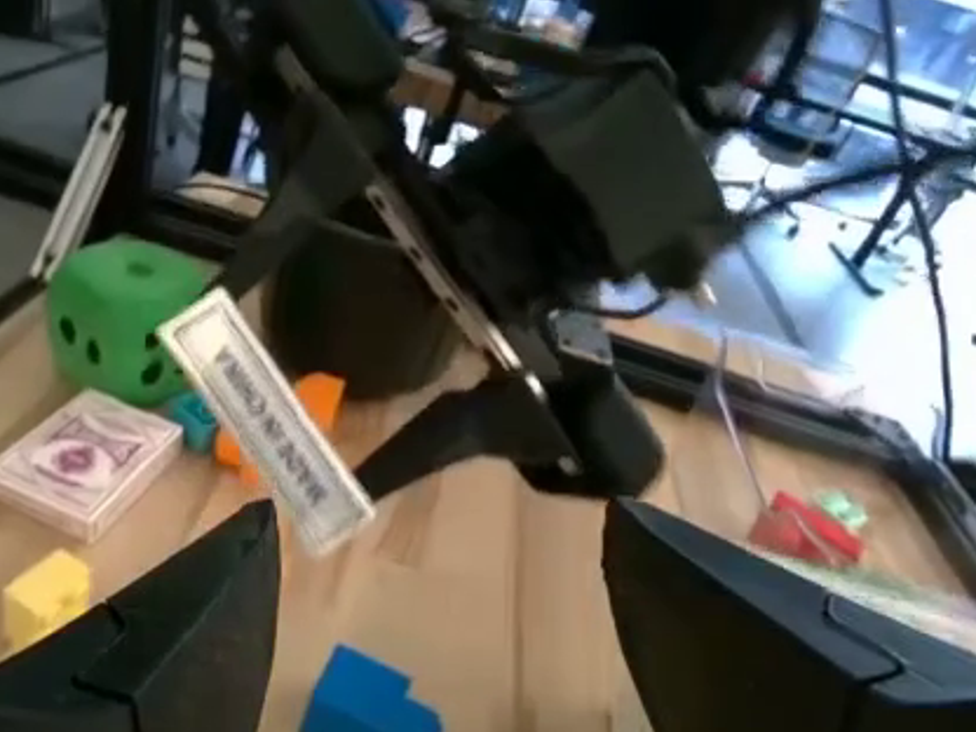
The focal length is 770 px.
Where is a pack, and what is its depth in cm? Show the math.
Location: (268, 430)
Endpoints: (188, 308), (349, 539)
Size in pixels = √((349 − 188)² + (539 − 308)²) = 282 px
Actual size ≈ 6.5 cm
Distance = focal length × actual size / size in pixels = 770 × 6.5 / 282 = 17.7 cm
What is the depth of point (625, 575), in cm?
9.8
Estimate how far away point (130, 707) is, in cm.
5.7
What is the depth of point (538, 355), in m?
0.251
